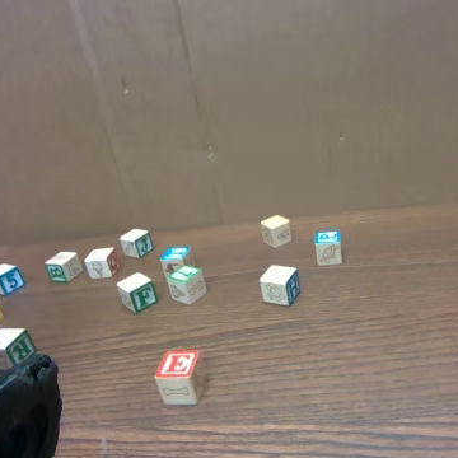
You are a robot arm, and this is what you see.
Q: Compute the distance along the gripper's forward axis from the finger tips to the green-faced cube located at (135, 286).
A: 12.4 in
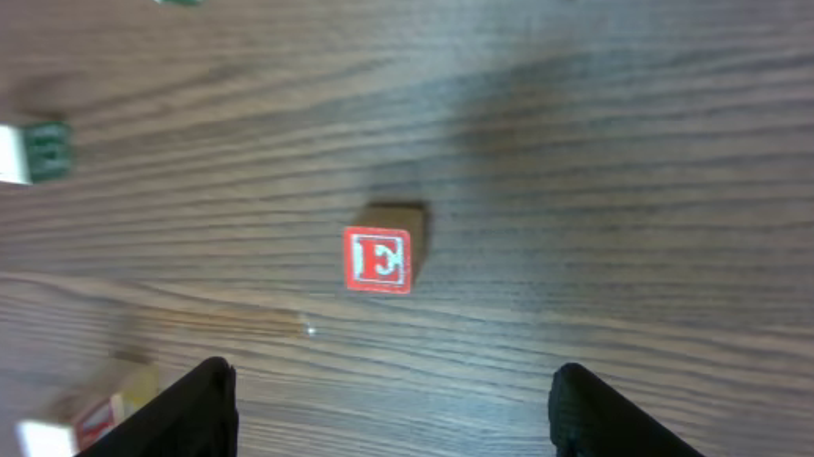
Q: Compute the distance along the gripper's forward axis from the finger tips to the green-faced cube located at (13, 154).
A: 6.3 in
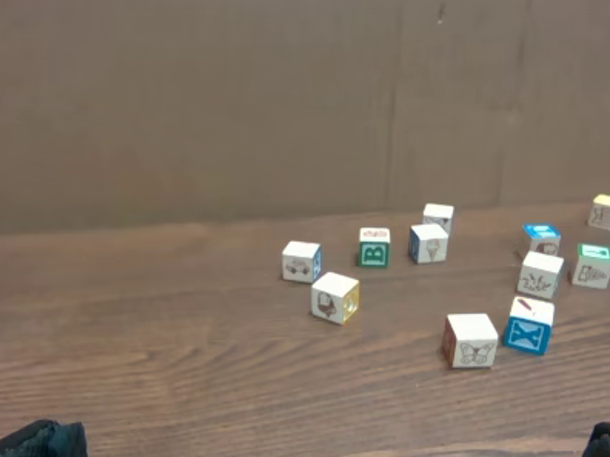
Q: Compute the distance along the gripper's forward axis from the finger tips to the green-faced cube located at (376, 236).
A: 15.4 in
